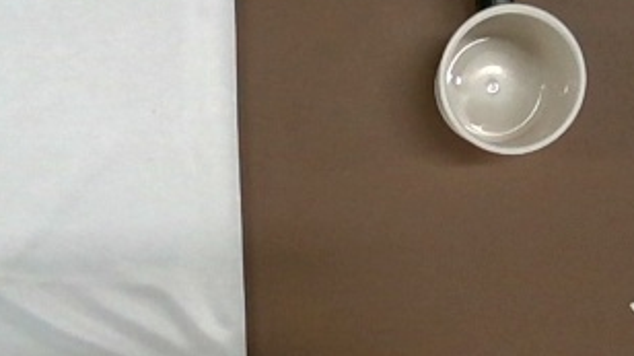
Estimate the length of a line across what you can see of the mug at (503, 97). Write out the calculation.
True size ≈ 10.6 cm
Edges: (481, 148), (542, 11)
Size in pixels = sqrt((542 - 481)^2 + (148 - 11)^2) = 150 px
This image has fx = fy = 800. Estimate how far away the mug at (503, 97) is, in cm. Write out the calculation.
Distance from the camera = focal length * true size / size in pixels = 800 * 10.6 / 150 = 56.5 cm
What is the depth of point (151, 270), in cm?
61.1
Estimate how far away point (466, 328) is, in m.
0.617
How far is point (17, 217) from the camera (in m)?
0.606
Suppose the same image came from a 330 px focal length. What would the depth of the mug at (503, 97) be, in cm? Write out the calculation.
Distance from the camera = focal length * true size / size in pixels = 330 * 10.6 / 150 = 23.3 cm
